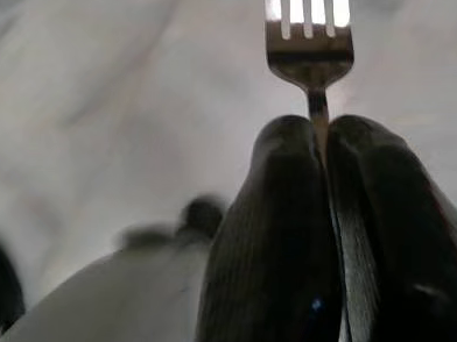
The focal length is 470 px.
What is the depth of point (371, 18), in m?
0.69
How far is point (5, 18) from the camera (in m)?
0.68
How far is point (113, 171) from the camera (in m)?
0.64
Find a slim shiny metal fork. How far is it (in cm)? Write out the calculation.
Location: (311, 56)
Edges: (267, 48), (351, 41)
Size in pixels = sqrt((351 - 267)^2 + (48 - 41)^2) = 84 px
Real size ≈ 2.2 cm
Depth = focal length * real size / size in pixels = 470 * 2.2 / 84 = 12.3 cm
